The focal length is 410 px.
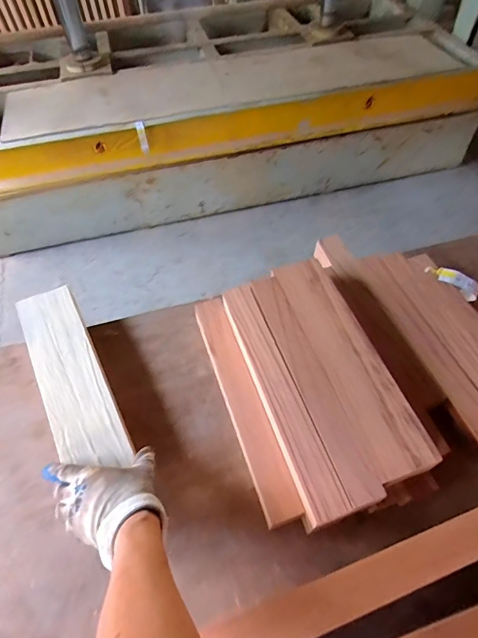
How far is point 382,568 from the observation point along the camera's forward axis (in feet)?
1.503

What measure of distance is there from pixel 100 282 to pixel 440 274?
139.2cm

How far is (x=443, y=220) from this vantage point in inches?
68.66

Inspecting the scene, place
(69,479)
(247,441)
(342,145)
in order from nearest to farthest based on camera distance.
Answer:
(69,479) < (247,441) < (342,145)

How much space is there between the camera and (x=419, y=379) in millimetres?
632

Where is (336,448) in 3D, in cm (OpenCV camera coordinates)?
(12.7, 16.8, 52.9)

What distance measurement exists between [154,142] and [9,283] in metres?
0.848

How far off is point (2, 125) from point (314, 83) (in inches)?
46.96

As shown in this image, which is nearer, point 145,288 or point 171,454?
point 171,454

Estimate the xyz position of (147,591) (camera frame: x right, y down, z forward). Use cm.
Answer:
(-7.5, 22.5, 33.5)

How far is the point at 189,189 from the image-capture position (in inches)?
68.25

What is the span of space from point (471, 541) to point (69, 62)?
2.078 meters

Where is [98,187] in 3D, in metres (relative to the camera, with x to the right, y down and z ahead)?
(-0.587, -0.547, 1.694)

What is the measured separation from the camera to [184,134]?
1.561m

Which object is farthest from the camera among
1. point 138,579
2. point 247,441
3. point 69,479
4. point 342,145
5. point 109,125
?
point 342,145

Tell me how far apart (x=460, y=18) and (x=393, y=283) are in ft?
5.513

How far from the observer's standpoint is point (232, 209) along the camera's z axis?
1.837 meters

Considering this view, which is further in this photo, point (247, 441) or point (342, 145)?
point (342, 145)

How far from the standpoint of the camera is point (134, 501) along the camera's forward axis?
456mm

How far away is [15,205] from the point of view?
166.6 centimetres

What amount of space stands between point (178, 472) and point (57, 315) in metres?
0.341

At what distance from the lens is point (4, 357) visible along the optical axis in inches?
27.83

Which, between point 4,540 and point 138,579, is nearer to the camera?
point 138,579
